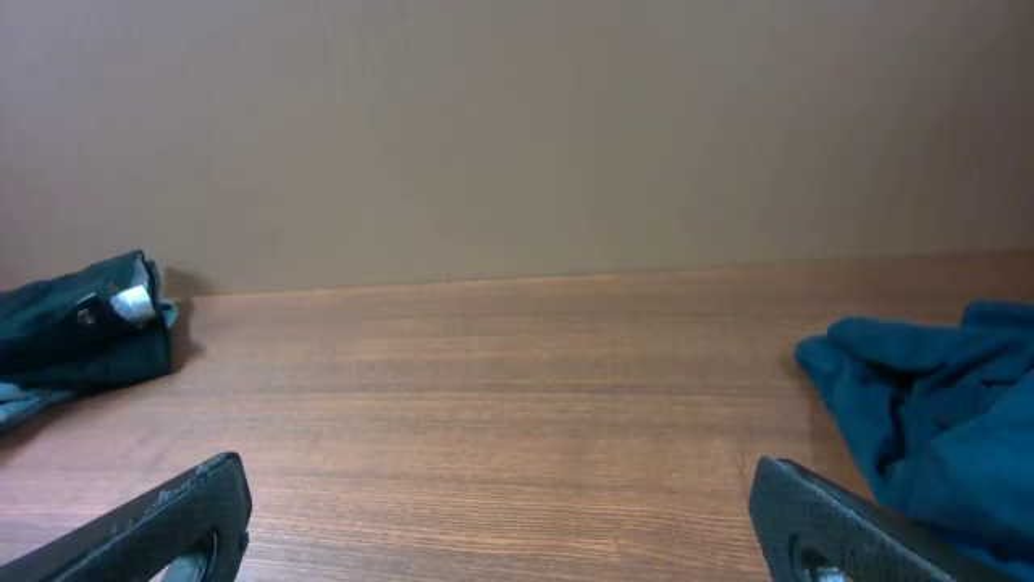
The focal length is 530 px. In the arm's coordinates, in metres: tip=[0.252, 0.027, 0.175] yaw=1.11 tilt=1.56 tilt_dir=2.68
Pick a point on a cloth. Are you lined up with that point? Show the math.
Cloth: at (924, 387)
Spot straight below the gripper: below the image
Error right in the image ~ 0.229 m
Error up in the image ~ 0.186 m
Image right, in the arm's axes = (cos(yaw), sin(yaw)) = (cos(1.11), sin(1.11)) = (0.445, 0.896)
Image up, in the arm's axes = (-sin(yaw), cos(yaw)) = (-0.896, 0.445)
Move = error right * image right + error up * image up = 0.229 * (0.445, 0.896) + 0.186 * (-0.896, 0.445) = (-0.065, 0.288) m
Goal = tip + move = (0.252, 0.027) + (-0.065, 0.288) = (0.187, 0.315) m
Distance to move = sqrt((-0.065)**2 + 0.288**2) = 0.295 m
Lined up (within 0.02 m)? 0.295 >= 0.02, so no
